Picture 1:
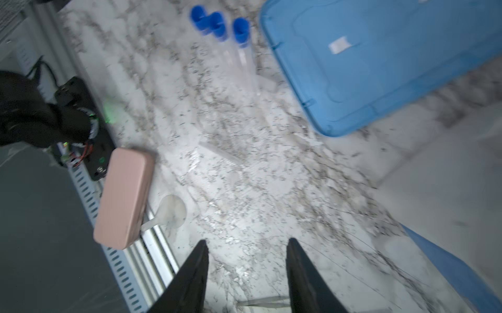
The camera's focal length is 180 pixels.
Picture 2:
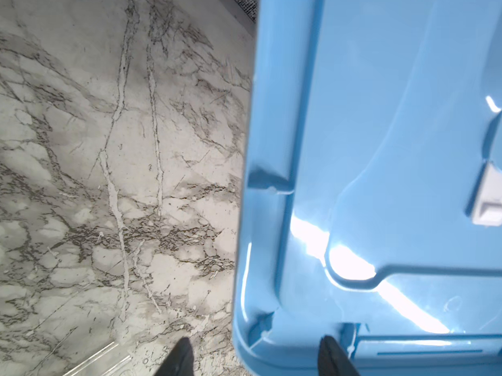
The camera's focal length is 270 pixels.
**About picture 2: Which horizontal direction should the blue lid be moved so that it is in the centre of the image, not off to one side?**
left

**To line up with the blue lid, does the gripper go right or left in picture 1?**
right

